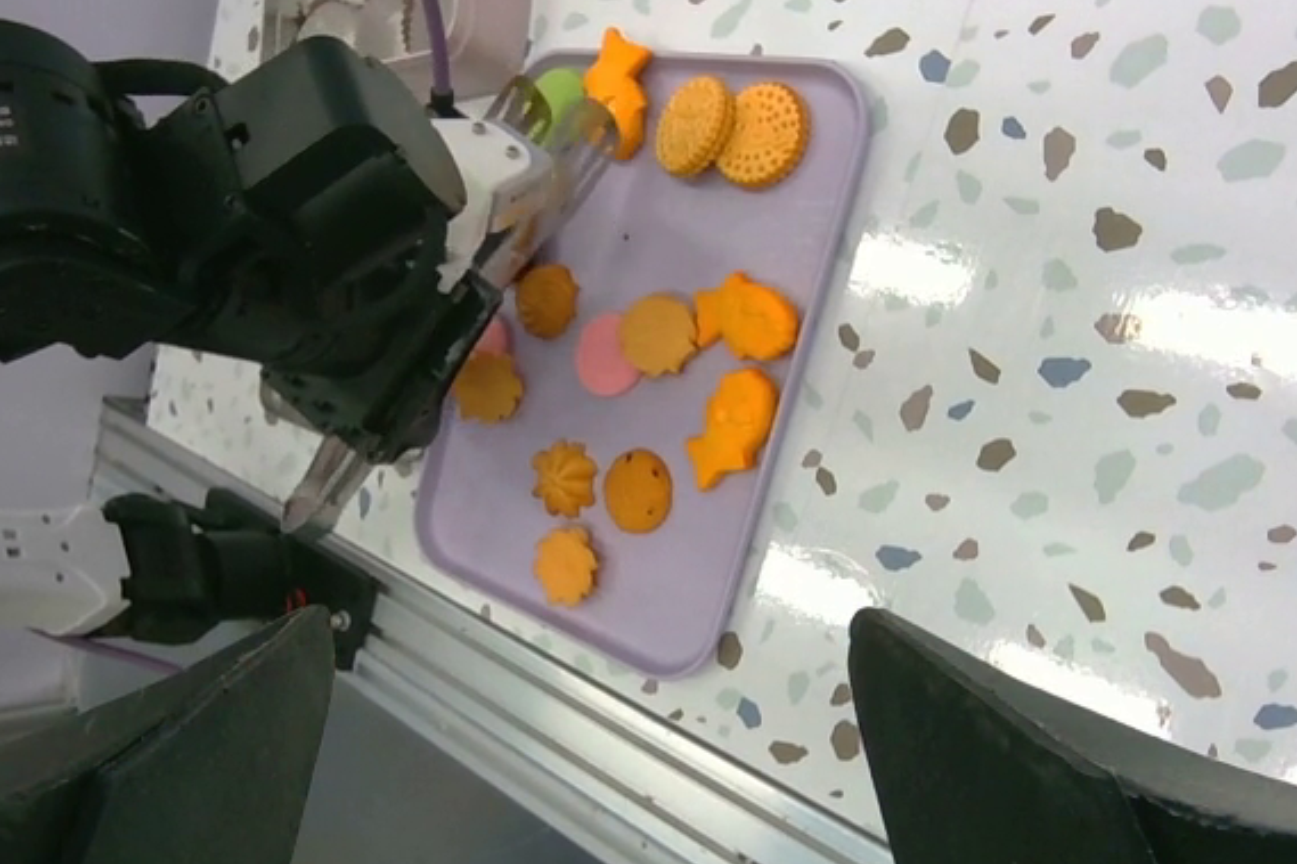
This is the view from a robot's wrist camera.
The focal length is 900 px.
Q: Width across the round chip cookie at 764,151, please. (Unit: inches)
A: 1.5 in
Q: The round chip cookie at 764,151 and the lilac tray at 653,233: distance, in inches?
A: 2.9 in
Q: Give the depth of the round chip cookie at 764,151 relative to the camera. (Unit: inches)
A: 16.5 in
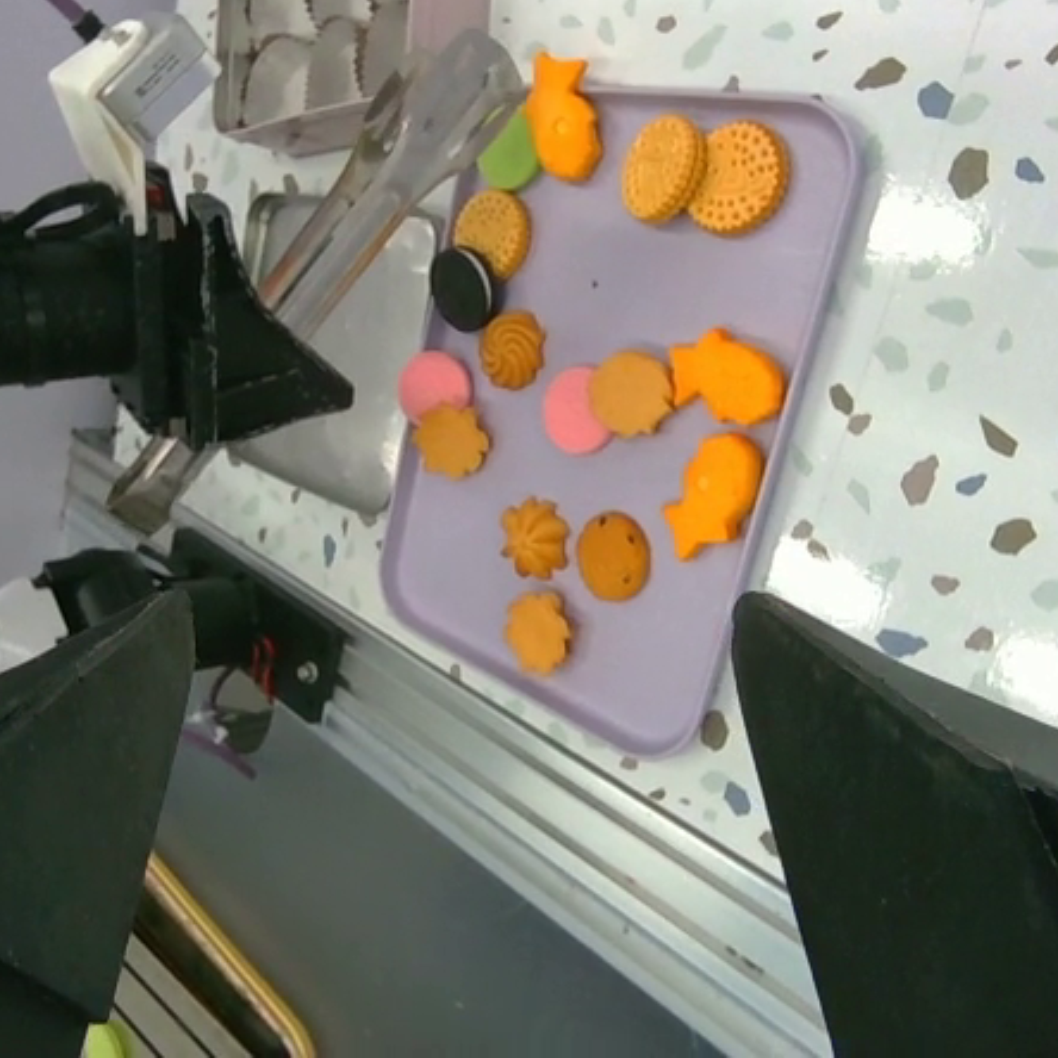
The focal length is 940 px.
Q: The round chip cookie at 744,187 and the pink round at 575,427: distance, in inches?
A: 5.4 in
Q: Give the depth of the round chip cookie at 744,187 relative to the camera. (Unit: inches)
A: 15.8 in
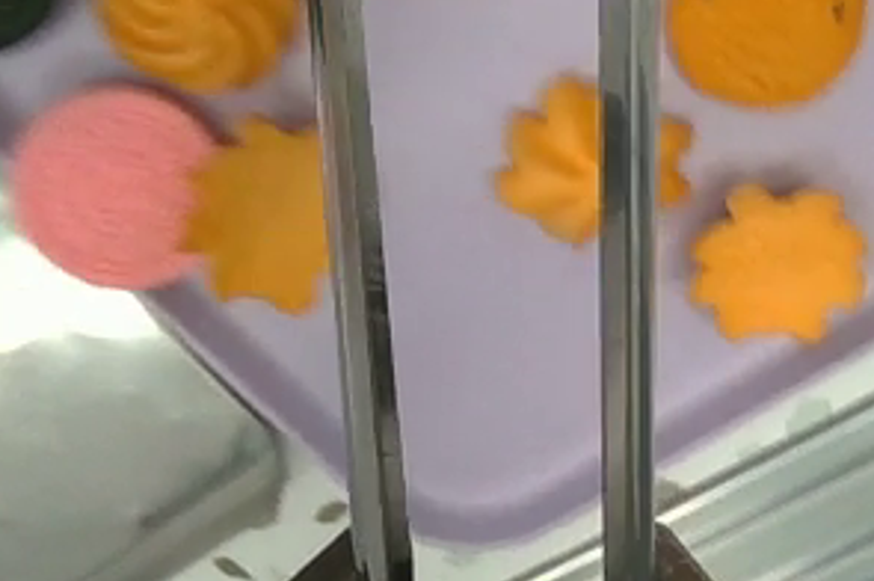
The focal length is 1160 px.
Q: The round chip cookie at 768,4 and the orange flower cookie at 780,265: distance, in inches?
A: 2.4 in
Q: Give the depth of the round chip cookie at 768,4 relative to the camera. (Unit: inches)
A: 9.4 in
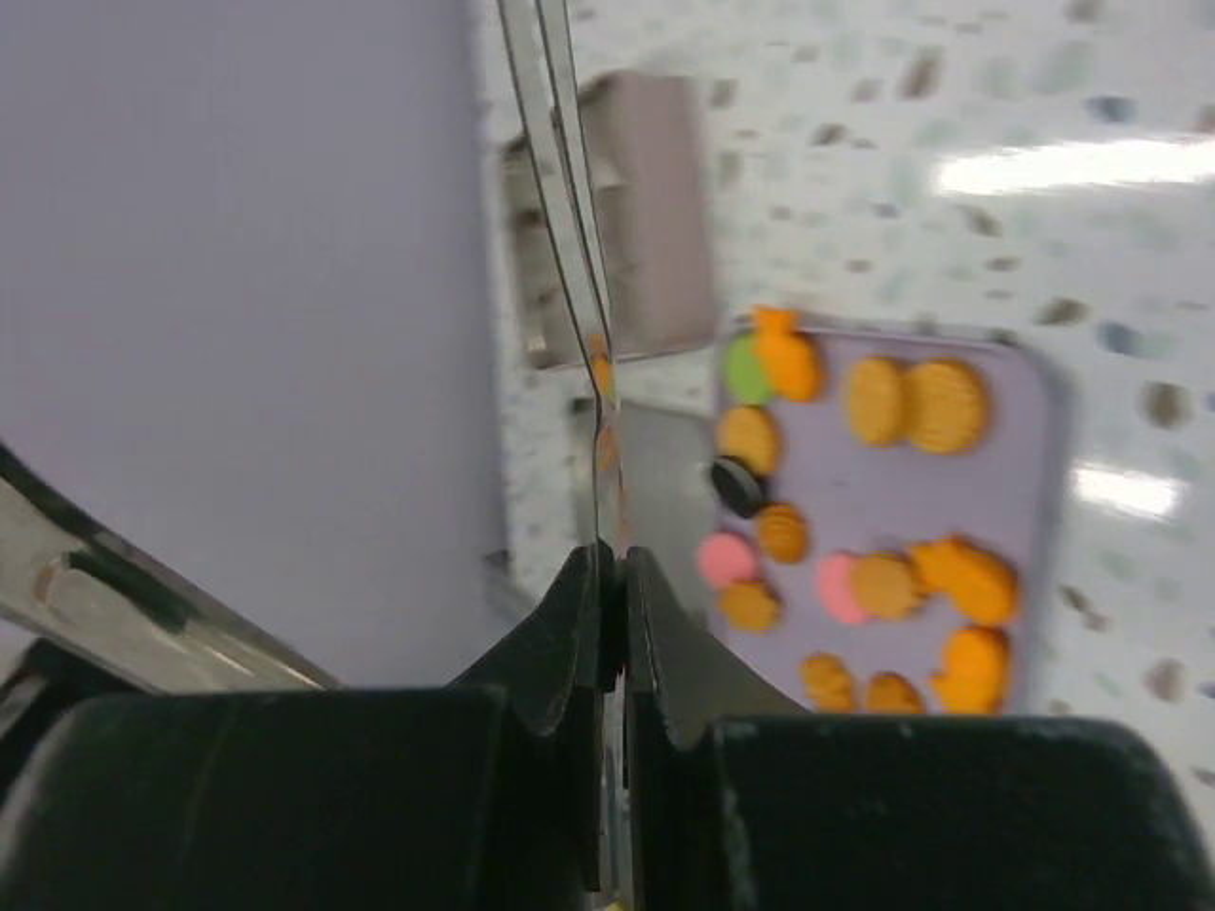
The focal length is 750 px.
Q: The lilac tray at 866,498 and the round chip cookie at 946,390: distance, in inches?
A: 3.4 in
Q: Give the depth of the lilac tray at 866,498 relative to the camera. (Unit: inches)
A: 16.7 in
